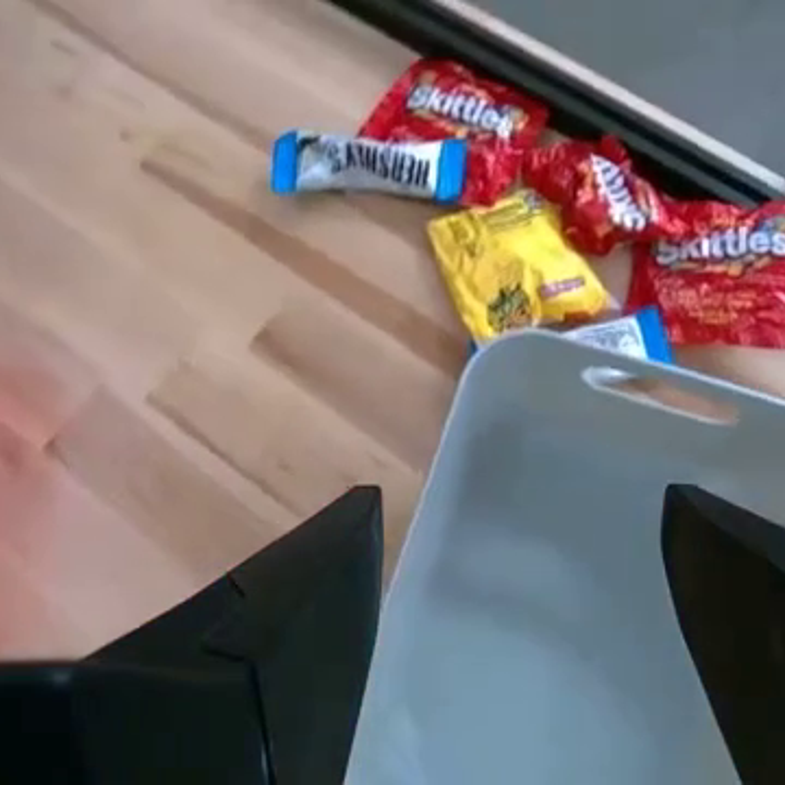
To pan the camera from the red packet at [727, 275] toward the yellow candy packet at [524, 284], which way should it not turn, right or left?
right
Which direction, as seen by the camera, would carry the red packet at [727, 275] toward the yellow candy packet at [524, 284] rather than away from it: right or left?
left
